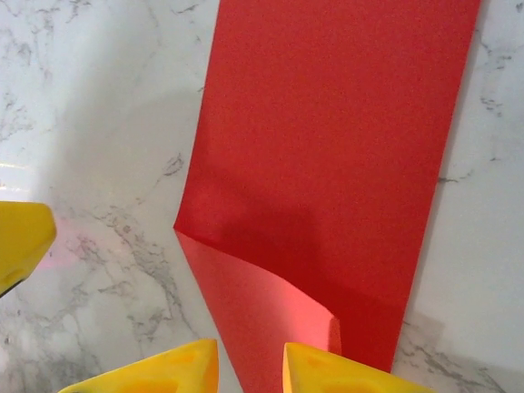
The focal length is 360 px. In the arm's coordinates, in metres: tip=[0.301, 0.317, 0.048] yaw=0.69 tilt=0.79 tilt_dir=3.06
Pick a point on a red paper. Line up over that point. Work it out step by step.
Red paper: at (329, 97)
Going straight down, the gripper lands at: (309, 336)
Gap right in the picture ≈ 0.009 m
Gap up in the picture ≈ 0.079 m
Picture right, in the arm's axes = (cos(yaw), sin(yaw)) = (cos(0.69), sin(0.69)) = (0.771, 0.637)
Picture up, in the arm's axes = (-sin(yaw), cos(yaw)) = (-0.637, 0.771)
Move = gap right · picture right + gap up · picture up = 0.009 · (0.771, 0.637) + 0.079 · (-0.637, 0.771) = (-0.043, 0.067) m
Goal = tip + move = (0.301, 0.317) + (-0.043, 0.067) = (0.258, 0.384) m
Distance to move = √((-0.043)² + 0.067²) = 0.080 m
Lined up before the move (within 0.02 m)? 0.080 ≥ 0.02, so no
